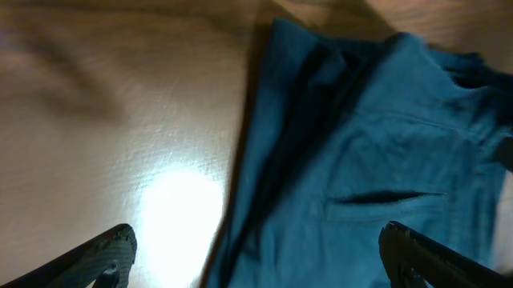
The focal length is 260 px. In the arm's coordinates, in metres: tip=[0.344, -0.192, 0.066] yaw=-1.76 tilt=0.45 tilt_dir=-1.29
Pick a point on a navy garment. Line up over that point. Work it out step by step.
Navy garment: at (381, 121)
Where the gripper would land: (209, 169)
Error right in the image ≈ 0.114 m
Error up in the image ≈ 0.029 m
Image right, in the arm's axes = (cos(yaw), sin(yaw)) = (cos(-1.76), sin(-1.76)) = (-0.188, -0.982)
Image up, in the arm's axes = (-sin(yaw), cos(yaw)) = (0.982, -0.188)
Move = error right × image right + error up × image up = 0.114 × (-0.188, -0.982) + 0.029 × (0.982, -0.188) = (0.007, -0.117) m
New position = tip + move = (0.344, -0.192) + (0.007, -0.117) = (0.351, -0.309) m
Length of the move = √(0.007² + (-0.117)²) = 0.117 m
Lined up to begin with (within 0.02 m)? 0.117 ≥ 0.02, so no
